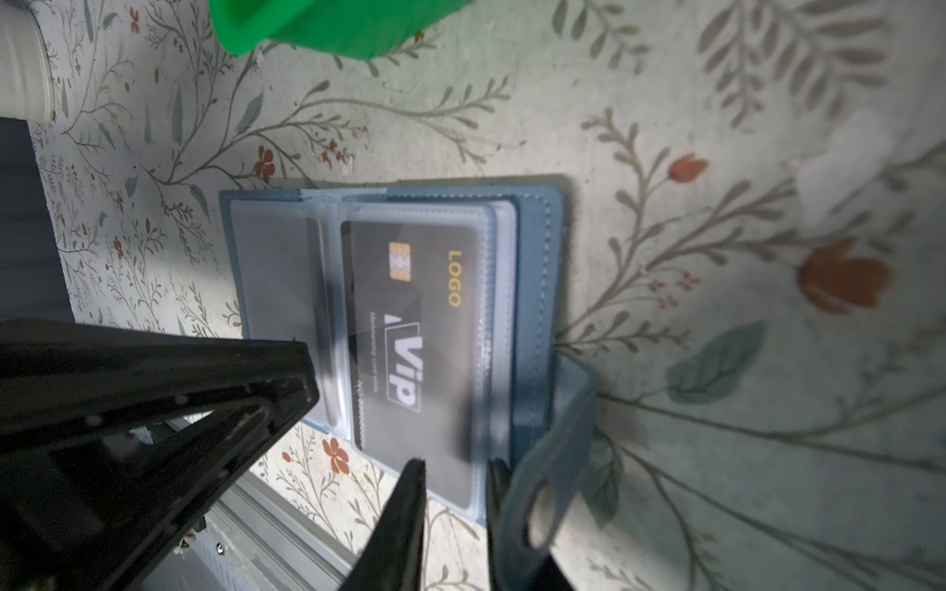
Projected onto the approach axis, the distance from the fingertips to the small green plastic tray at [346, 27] comes to 1.6 in.
Compared with the fingertips, the small green plastic tray sits off to the side by 1.0 in to the left.
The gripper's remaining advance to be level with the dark card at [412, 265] is 1.3 in.
For the arm to point straight at the dark card, its up/down shift in the gripper's own frame is 1.9 in up.
The lateral correction needed for the dark card is to the left.
